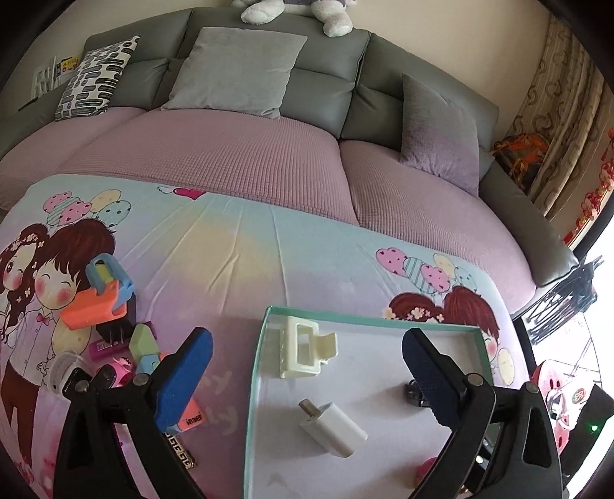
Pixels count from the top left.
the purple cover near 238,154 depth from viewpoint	44 centimeters
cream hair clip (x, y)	305,351
